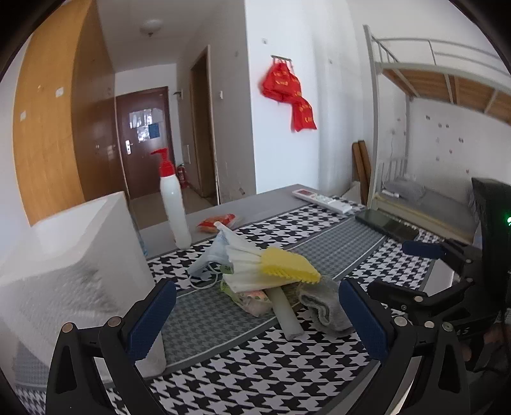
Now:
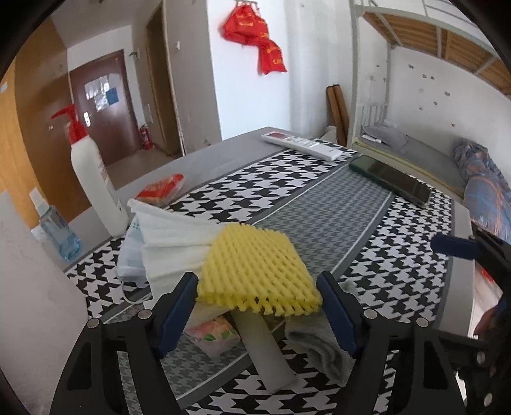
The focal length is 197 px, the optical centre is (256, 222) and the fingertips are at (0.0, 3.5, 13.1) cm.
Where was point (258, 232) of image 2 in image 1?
[288, 253]
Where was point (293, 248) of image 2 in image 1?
[309, 263]
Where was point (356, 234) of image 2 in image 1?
[351, 261]
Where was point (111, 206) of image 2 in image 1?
[184, 227]
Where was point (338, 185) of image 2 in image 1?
[344, 231]
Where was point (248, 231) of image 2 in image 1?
[281, 251]
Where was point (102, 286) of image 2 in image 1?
[170, 278]
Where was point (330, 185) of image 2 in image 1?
[339, 231]
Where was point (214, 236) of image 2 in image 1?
[262, 250]
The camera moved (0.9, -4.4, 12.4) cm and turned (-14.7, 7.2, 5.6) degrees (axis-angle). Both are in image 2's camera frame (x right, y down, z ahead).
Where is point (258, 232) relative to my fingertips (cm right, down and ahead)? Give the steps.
Same point in image 1: (288, 253)
Lens distortion: small
Without the rotation = (288, 253) rotated by (14.7, -7.2, -5.6) degrees = (263, 200)
Parallax in y = 200 - 232 = -32 px
Pixels from centre = 200 - 222 = -22 px
Depth = (focal length * move down - pixels from centre * move ahead) / parallax = (197 * (-4.4) - (-22) * 12.4) / (-32) = (-866.8 - (-272.8)) / (-32) = -594 / (-32) = 18.6 cm
Right of the camera = (x - centre x) * depth / focal length = (258 - 256) * 18.6 / 197 = 0.2 cm
Down from the camera = (y - centre y) * depth / focal length = (232 - 222) * 18.6 / 197 = 0.9 cm
Offset = (right, down, depth) - fingertips = (0.2, 0.9, 18.6) - (0.0, 3.5, 13.1) = (0.2, -2.6, 5.5) cm
Would the fingertips close on that exact spot? no
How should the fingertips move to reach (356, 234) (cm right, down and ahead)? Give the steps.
Same point in image 1: (351, 261)
Lens distortion: too large to triangulate
Depth: about 20.9 cm
Right of the camera: about 11.6 cm
Down from the camera: about 1.4 cm
Offset = (right, down, depth) - fingertips = (11.6, 1.4, 20.9) - (0.0, 3.5, 13.1) = (11.6, -2.1, 7.8) cm
Would the fingertips close on that exact spot? no
